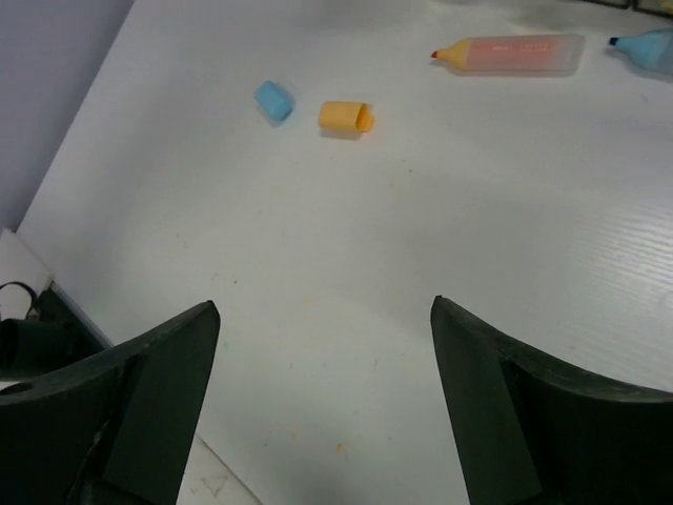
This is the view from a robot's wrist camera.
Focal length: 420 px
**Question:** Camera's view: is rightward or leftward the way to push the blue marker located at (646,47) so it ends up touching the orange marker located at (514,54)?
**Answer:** leftward

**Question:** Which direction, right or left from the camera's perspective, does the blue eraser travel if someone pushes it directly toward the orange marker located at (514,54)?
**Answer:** right

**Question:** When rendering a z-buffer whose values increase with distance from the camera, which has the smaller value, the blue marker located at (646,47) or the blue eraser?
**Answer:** the blue marker

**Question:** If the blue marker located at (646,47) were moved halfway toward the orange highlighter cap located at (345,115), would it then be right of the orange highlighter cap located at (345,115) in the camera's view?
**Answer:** yes

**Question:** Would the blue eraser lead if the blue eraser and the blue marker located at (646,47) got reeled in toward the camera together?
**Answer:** no

